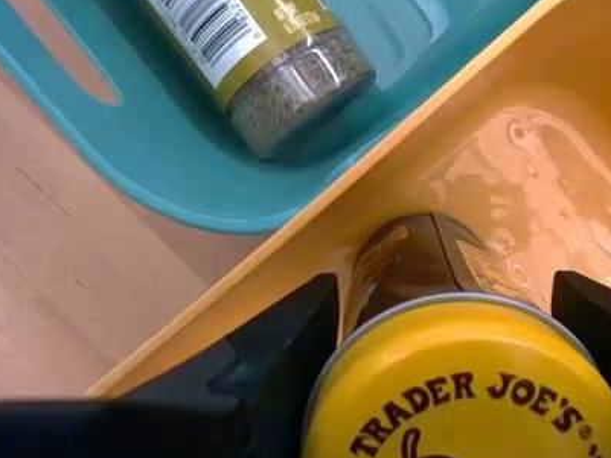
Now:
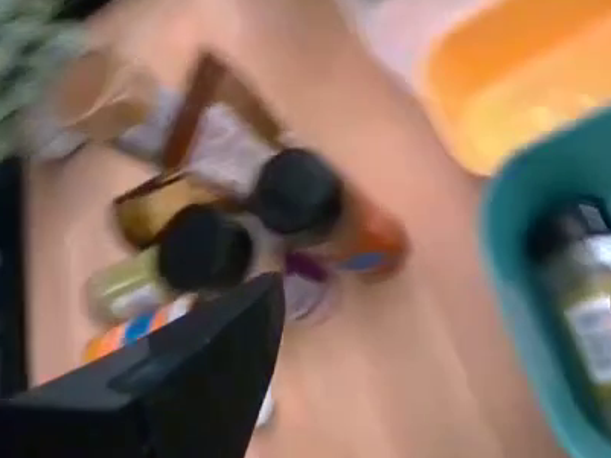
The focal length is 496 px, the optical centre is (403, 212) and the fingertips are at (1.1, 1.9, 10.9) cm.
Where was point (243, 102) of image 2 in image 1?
out of view
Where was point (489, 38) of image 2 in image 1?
out of view
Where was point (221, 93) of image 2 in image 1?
out of view
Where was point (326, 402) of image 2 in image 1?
out of view
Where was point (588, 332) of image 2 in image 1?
[172, 3]
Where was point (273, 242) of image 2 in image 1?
out of view
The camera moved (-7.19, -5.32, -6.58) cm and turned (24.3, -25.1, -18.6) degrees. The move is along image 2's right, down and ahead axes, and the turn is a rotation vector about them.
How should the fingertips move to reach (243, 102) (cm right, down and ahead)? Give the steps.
Match in image 1: out of view, so can't triangulate
Depth by eye ≈ 28.6 cm
Right of the camera = (x - centre x) × depth / focal length = (243 - 403) × 28.6 / 496 = -9.2 cm
Down from the camera = (y - centre y) × depth / focal length = (102 - 212) × 28.6 / 496 = -6.3 cm
From the fingertips = (right, down, depth) - fingertips = (-9.2, -6.3, 28.6) - (1.1, 1.9, 10.9) = (-10.3, -8.2, 17.7) cm
Would closing now pinch that exact spot? no
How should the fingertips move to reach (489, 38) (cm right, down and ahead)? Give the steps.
Match in image 1: out of view, so can't triangulate
Depth by eye ≈ 29.5 cm
Right of the camera = (x - centre x) × depth / focal length = (489 - 403) × 29.5 / 496 = 5.1 cm
Down from the camera = (y - centre y) × depth / focal length = (38 - 212) × 29.5 / 496 = -10.3 cm
From the fingertips = (right, down, depth) - fingertips = (5.1, -10.3, 29.5) - (1.1, 1.9, 10.9) = (4.0, -12.2, 18.6) cm
Would closing now pinch that exact spot? no
